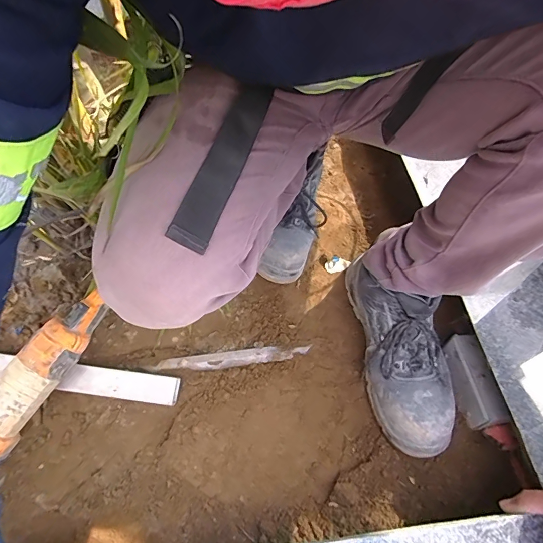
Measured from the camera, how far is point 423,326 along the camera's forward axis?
0.478 metres

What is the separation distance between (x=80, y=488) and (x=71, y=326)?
207mm

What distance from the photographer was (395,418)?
47.5 centimetres

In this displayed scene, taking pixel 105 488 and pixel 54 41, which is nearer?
pixel 54 41

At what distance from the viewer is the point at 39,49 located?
0.477 ft

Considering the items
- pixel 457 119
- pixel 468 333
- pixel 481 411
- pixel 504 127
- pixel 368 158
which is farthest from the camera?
pixel 368 158

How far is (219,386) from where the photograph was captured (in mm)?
555

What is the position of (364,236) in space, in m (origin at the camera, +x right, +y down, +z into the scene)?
(0.169, -0.064, 0.681)

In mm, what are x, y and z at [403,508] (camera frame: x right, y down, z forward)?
(163, 293, 462)

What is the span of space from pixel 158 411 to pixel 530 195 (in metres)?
0.510

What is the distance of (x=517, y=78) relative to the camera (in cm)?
24.1

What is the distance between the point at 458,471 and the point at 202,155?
1.611 ft

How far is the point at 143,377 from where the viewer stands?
1.783ft

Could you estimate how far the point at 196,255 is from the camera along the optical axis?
277 mm

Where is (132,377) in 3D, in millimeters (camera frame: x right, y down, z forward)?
(-201, 154, 543)

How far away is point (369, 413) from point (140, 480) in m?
0.323

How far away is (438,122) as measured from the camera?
0.334 metres

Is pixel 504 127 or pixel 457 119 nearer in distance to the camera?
pixel 504 127

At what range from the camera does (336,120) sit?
16.83 inches

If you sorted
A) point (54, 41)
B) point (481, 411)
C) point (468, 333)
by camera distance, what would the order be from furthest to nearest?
point (468, 333) > point (481, 411) > point (54, 41)

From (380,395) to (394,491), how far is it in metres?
0.115

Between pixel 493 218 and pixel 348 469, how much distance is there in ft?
1.202

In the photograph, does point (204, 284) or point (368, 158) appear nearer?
point (204, 284)
